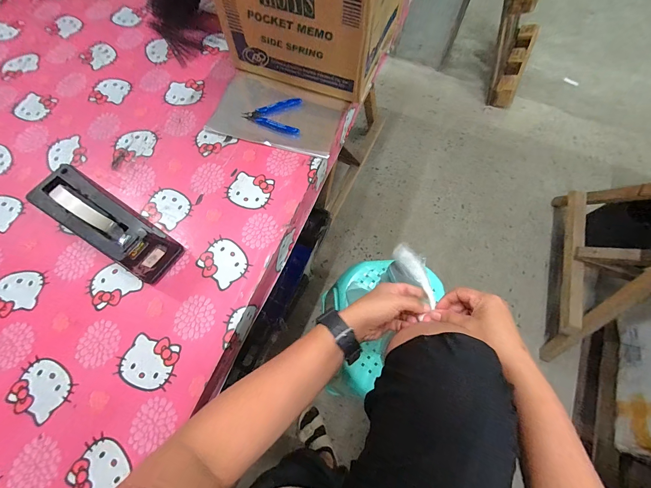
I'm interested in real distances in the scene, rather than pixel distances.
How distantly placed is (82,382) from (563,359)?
5.071 ft

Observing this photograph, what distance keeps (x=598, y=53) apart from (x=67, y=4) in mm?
2559

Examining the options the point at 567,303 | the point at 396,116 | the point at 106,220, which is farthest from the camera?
the point at 396,116

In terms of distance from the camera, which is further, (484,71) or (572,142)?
(484,71)

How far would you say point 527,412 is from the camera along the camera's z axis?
10.91 inches

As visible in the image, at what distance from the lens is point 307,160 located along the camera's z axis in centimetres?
55.7

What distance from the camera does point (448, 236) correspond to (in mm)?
1382

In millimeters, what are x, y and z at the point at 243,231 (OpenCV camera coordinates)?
(-145, -21, 503)

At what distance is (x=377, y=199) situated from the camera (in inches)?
58.21

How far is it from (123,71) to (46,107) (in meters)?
0.171

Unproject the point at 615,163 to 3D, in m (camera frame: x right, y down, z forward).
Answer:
(1.525, -0.425, 1.504)

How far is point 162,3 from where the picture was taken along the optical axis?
26.49 inches

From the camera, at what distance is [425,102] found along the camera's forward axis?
1.719 meters

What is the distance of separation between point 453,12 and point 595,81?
0.983 m

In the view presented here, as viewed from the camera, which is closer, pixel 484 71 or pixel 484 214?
pixel 484 214

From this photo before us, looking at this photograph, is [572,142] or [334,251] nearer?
[334,251]

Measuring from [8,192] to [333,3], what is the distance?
26.28 inches

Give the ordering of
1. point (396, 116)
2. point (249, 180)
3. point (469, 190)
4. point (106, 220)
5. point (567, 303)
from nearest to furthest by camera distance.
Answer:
point (106, 220) < point (249, 180) < point (567, 303) < point (469, 190) < point (396, 116)

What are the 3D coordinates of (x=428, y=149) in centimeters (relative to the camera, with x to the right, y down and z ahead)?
(56.8, -52.2, 158.2)

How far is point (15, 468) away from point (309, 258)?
80.3cm

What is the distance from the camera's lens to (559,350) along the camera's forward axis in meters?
1.115

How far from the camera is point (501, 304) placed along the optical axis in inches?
13.02

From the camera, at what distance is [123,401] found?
40.9cm
